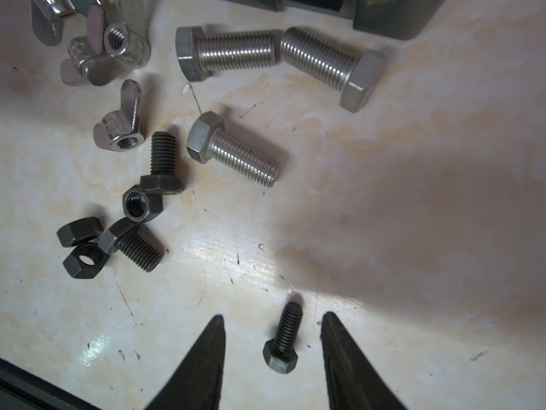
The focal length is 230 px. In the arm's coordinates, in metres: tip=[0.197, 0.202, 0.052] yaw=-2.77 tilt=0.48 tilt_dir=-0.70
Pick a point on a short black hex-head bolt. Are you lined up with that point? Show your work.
Short black hex-head bolt: pixel (282, 341)
Going straight down, the gripper lands at: (294, 285)
Error right in the picture ≈ -0.005 m
Error up in the picture ≈ -0.027 m
Picture right, in the arm's axes = (cos(yaw), sin(yaw)) = (cos(-2.77), sin(-2.77)) = (-0.932, -0.363)
Picture up, in the arm's axes = (-sin(yaw), cos(yaw)) = (0.363, -0.932)
Move = error right · picture right + error up · picture up = -0.005 · (-0.932, -0.363) + (-0.027) · (0.363, -0.932) = (-0.005, 0.027) m
Goal = tip + move = (0.197, 0.202) + (-0.005, 0.027) = (0.192, 0.229) m
Distance to move = √((-0.005)² + 0.027²) = 0.027 m
Lined up (within 0.02 m)? 0.027 ≥ 0.02, so no
